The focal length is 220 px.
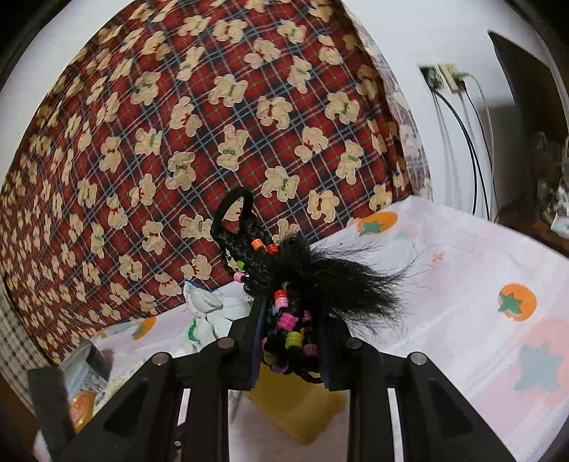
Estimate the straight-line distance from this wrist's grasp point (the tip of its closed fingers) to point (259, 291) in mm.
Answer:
20

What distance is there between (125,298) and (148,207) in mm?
262

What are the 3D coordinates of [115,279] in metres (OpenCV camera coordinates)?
(-0.423, 0.084, 0.412)

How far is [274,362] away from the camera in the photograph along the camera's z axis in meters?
0.09

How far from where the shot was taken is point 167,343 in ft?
1.14

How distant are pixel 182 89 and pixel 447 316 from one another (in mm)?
523

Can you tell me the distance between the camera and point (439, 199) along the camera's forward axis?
0.46m

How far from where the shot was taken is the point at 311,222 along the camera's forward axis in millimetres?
451

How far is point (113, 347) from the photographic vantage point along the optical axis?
16.21 inches

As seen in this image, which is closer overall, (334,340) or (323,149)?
(334,340)

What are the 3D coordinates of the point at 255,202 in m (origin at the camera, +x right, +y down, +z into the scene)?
(-0.060, -0.082, 0.413)

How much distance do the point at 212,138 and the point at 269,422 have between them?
1.390 ft

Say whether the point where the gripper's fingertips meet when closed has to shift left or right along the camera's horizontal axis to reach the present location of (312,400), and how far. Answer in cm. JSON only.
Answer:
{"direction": "right", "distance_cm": 1.9}

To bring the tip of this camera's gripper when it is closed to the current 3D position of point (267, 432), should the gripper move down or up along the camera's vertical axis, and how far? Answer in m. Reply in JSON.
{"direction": "down", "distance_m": 0.131}

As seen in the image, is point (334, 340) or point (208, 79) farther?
point (208, 79)

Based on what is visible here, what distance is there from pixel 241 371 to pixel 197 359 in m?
0.02

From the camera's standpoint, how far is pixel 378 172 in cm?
41.7

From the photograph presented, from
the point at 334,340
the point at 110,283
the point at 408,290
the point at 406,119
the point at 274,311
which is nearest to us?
the point at 334,340

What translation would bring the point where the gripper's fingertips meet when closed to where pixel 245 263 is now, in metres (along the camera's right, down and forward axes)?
(-0.028, -0.025, 0.011)

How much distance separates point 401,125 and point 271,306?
42.8cm

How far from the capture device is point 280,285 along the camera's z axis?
0.376 ft

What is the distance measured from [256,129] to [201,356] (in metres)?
0.38

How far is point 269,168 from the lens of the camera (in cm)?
39.3

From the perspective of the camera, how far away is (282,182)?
408mm

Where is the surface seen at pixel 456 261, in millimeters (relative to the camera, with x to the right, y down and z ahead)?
(213, 20, 214)

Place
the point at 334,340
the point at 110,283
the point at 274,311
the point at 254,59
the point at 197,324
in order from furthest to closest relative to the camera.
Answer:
1. the point at 110,283
2. the point at 254,59
3. the point at 197,324
4. the point at 274,311
5. the point at 334,340

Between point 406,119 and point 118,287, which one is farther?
point 118,287
